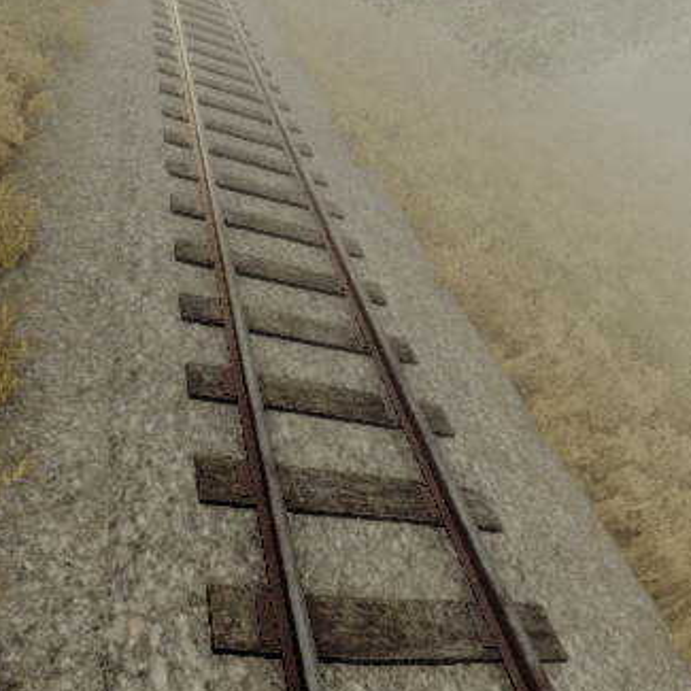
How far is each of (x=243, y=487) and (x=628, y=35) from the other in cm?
2588

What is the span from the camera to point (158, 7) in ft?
47.6

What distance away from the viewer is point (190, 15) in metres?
15.0

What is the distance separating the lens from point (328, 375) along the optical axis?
21.0 ft

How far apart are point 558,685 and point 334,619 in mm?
1598

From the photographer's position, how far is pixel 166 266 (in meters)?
6.62

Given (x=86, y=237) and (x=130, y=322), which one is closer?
(x=130, y=322)

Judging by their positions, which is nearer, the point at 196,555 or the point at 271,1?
the point at 196,555

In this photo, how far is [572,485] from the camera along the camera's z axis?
7039mm

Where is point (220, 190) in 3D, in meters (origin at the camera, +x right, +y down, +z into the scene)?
(-1.64, -2.02, 8.46)

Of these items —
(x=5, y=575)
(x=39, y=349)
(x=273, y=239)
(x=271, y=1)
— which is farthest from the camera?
(x=271, y=1)

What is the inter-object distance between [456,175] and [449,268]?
576 centimetres

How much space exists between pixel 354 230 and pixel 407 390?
11.5 ft

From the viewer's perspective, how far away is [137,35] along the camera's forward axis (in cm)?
1241

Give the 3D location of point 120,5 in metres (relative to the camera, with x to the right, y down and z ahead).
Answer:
(-5.03, -7.61, 13.99)

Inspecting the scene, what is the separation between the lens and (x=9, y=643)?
11.8ft

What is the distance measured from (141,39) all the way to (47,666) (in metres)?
11.7

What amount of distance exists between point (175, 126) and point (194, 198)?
7.09ft

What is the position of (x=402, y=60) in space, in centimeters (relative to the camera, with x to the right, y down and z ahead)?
(184, -959, 2227)

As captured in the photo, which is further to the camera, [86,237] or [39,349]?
[86,237]

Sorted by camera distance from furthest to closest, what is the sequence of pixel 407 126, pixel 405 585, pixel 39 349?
pixel 407 126 → pixel 39 349 → pixel 405 585

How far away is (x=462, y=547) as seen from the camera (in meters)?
5.32

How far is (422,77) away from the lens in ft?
71.6
